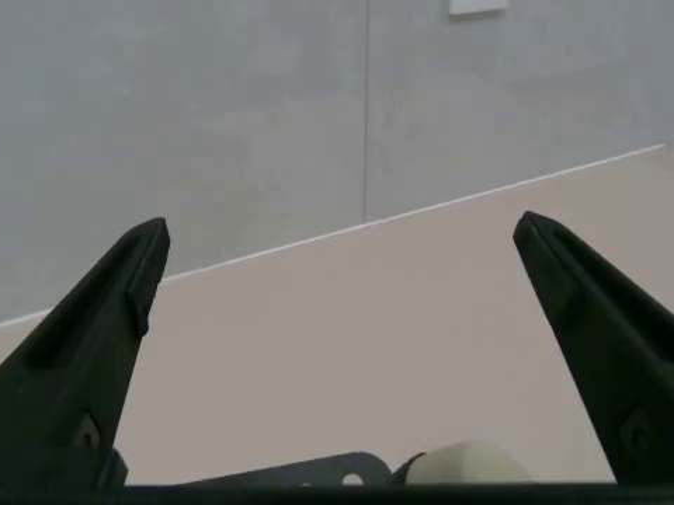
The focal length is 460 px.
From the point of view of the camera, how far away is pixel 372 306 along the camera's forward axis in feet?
1.72

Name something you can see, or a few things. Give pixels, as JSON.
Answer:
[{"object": "white-handled utensil", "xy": [462, 460]}]

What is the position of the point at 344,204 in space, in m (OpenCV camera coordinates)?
(0.008, -0.065, 0.622)

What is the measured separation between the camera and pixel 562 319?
107 millimetres

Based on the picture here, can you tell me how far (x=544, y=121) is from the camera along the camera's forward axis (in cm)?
71.2

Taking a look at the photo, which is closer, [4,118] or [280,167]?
[4,118]

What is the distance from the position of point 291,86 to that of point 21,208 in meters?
0.31

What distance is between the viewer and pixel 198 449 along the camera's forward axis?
38.3cm

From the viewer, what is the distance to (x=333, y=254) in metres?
0.61

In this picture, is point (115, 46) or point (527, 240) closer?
point (527, 240)

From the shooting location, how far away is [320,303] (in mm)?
528

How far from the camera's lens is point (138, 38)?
41.5cm

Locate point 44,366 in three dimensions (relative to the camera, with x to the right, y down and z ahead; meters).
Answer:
(-0.051, 0.020, 0.076)

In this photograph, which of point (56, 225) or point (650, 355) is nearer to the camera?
point (650, 355)

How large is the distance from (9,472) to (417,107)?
59.6 centimetres

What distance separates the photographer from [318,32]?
1.600ft

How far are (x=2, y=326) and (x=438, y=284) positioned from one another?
50.9 cm

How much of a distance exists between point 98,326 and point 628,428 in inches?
3.92
